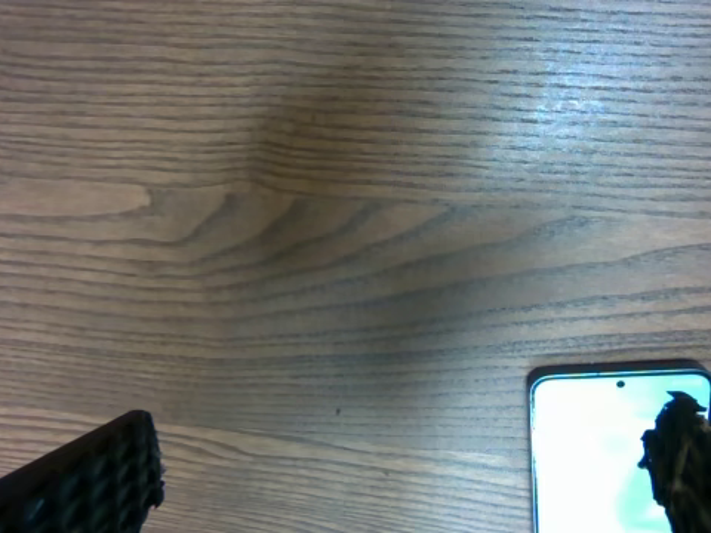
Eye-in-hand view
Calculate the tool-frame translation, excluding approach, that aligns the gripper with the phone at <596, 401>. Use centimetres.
Right: 9.1 centimetres and down: 7.5 centimetres
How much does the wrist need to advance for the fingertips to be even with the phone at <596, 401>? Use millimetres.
Roughly 94 millimetres
